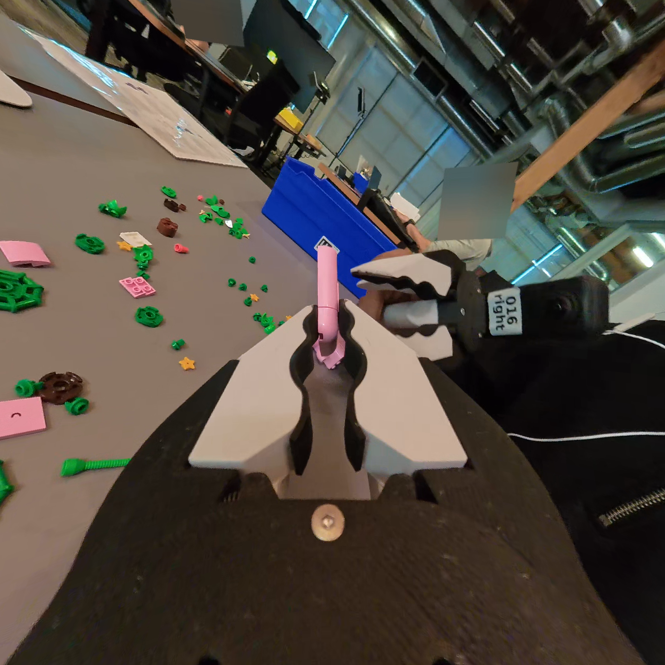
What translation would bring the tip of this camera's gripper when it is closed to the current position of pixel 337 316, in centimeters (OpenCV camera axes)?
(0.2, 0.7, -1.7)

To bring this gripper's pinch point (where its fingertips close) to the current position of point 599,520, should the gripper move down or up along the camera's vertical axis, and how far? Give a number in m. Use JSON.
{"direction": "down", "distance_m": 0.147}

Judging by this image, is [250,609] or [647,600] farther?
[647,600]

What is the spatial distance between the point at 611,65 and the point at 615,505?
14.332 feet

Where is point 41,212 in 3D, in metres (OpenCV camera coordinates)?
(-0.203, -0.084, 0.194)

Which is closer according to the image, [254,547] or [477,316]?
[254,547]

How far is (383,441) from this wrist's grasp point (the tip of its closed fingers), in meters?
0.095

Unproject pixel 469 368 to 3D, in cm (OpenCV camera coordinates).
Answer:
(19.9, 5.2, 40.4)

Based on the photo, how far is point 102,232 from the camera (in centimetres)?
22.0

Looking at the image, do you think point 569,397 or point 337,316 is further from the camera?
point 569,397

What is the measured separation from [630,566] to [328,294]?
252 millimetres

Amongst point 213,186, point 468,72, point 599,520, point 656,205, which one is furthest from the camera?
point 468,72

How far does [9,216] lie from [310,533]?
26.1 centimetres

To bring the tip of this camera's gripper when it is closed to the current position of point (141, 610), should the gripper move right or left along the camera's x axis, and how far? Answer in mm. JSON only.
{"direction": "left", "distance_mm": 28}

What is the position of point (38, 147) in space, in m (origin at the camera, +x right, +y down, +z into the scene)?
(-0.248, -0.156, 0.235)

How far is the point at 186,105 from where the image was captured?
183.3 cm

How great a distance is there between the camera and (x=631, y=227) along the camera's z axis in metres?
3.047

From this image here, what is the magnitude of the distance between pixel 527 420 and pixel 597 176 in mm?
4510

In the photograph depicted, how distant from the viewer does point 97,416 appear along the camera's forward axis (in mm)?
137

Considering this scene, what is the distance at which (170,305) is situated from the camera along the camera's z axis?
216mm

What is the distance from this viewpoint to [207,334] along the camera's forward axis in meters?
0.222

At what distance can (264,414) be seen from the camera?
75 mm

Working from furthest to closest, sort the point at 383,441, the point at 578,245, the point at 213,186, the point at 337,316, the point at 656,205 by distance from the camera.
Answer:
the point at 578,245
the point at 656,205
the point at 213,186
the point at 337,316
the point at 383,441

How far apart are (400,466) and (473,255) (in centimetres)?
216.1

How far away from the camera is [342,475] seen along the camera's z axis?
0.714 feet

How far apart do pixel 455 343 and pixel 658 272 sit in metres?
3.373

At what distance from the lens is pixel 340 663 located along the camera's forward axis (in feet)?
0.120
